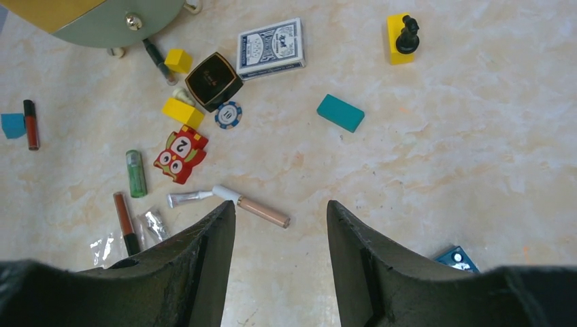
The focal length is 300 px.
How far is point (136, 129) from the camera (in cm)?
44.3
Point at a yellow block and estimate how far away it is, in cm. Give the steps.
Pixel: (179, 110)
Opposite edges: (165, 103), (201, 121)
Size in pixels = √((201 − 165)² + (121 − 103)²) = 40 px
Physical size ≈ 5.6 cm
Depth = focal length × physical size ÷ size in pixels = 300 × 5.6 ÷ 40 = 42.0 cm
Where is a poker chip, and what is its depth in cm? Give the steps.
Pixel: (229, 112)
Opposite edges: (218, 124), (238, 105)
Size in pixels = √((238 − 218)² + (124 − 105)²) = 28 px
Physical size ≈ 3.7 cm
Depth = focal length × physical size ÷ size in pixels = 300 × 3.7 ÷ 28 = 39.6 cm
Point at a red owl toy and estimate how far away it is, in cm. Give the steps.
Pixel: (183, 154)
Opposite edges: (165, 174), (197, 132)
Size in pixels = √((197 − 165)² + (174 − 132)²) = 53 px
Physical size ≈ 6.8 cm
Depth = focal length × physical size ÷ size in pixels = 300 × 6.8 ÷ 53 = 38.5 cm
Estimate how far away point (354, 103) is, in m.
0.35
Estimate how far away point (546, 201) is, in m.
0.27
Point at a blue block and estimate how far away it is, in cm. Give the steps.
Pixel: (335, 110)
Opposite edges: (321, 102), (359, 123)
Size in pixels = √((359 − 321)² + (123 − 102)²) = 43 px
Physical size ≈ 5.1 cm
Depth = focal length × physical size ÷ size in pixels = 300 × 5.1 ÷ 43 = 35.6 cm
